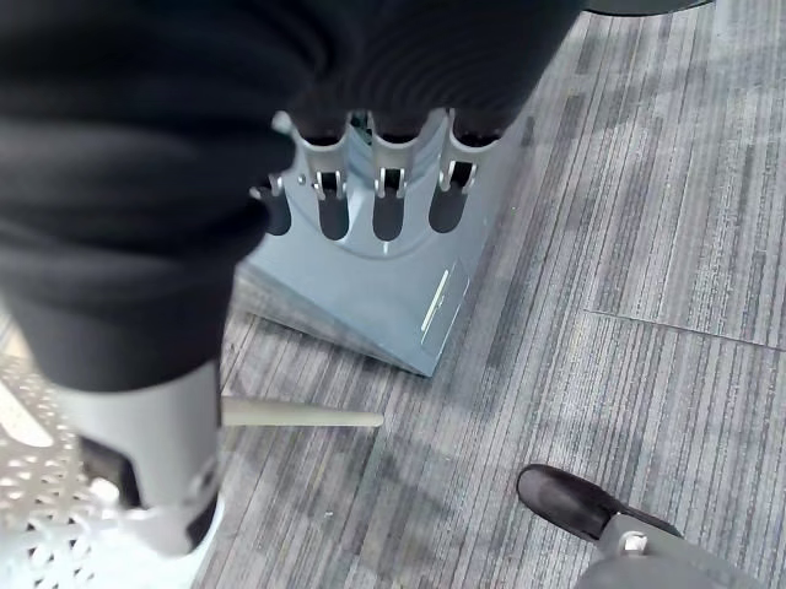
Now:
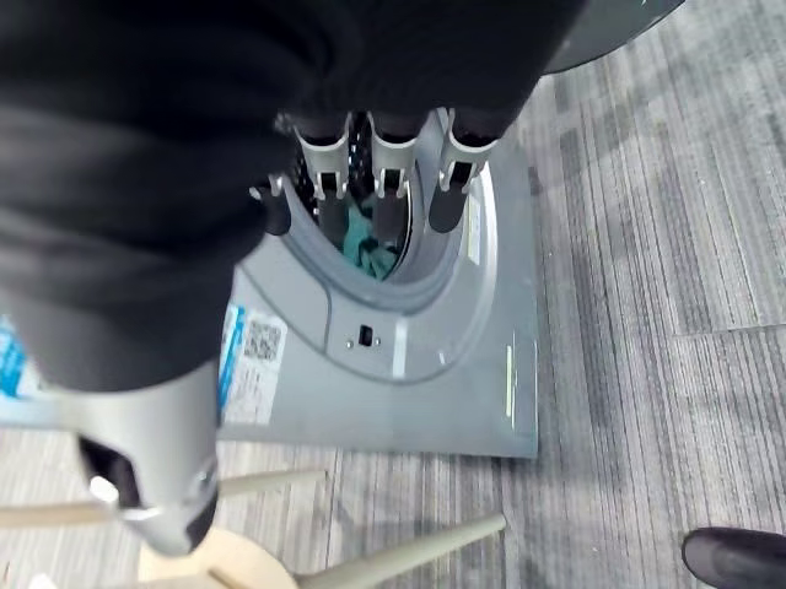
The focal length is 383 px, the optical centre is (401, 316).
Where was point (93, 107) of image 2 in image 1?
[95, 114]
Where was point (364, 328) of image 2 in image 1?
hidden
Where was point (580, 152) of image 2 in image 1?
on the gripper
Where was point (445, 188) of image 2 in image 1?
on the gripper
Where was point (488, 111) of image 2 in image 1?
on the gripper
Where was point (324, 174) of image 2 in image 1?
on the gripper
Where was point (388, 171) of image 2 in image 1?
on the gripper
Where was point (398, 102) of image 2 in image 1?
on the gripper
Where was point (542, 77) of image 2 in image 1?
on the gripper
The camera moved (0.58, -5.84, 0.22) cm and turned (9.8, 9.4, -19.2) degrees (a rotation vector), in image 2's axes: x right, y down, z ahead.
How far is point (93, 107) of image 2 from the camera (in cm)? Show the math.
Same point in image 1: (95, 114)
Lens distortion: small
Corrected for the turn = (95, 114) rotated by (-9.8, -9.4, 19.2) degrees = (98, 70)
Disparity in y = 70 - 107 = -37 px
Pixels from centre = 70 - 316 = -246 px
Depth = (focal length × move down - pixels from centre × move ahead) / disparity = (383 × (-5.84) - (-246) × 0.22) / (-37) = (-2236.72 - (-54.12)) / (-37) = -2182.6 / (-37) = 59.0 cm
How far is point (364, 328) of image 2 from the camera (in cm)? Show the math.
Same point in image 1: hidden, so can't triangulate
Depth ≈ 41.8 cm
